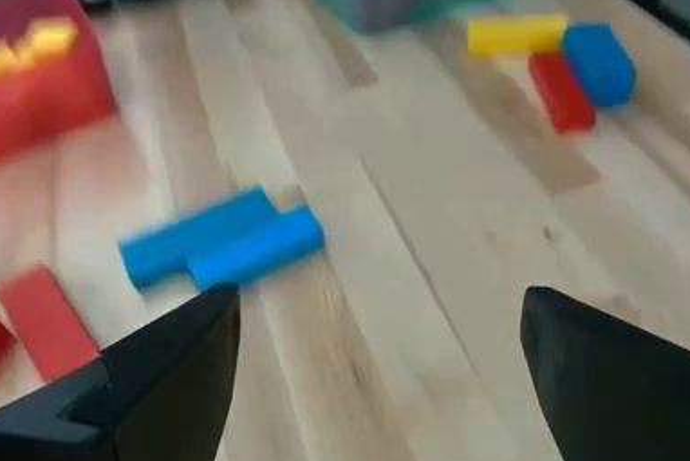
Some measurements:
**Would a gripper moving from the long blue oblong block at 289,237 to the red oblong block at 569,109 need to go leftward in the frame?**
No

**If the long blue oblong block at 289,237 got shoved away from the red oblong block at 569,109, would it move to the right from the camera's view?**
No

